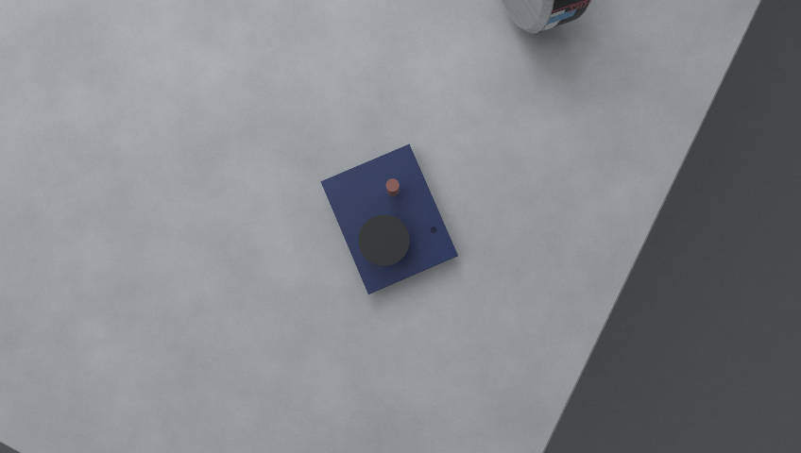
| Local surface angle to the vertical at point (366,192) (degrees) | 90 degrees |
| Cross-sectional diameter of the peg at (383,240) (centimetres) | 3.2 centimeters |
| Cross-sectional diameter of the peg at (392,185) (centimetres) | 0.8 centimeters |
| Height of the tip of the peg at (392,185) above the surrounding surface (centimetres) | 2.2 centimeters |
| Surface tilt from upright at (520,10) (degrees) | 0 degrees |
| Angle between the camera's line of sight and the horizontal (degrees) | 86 degrees |
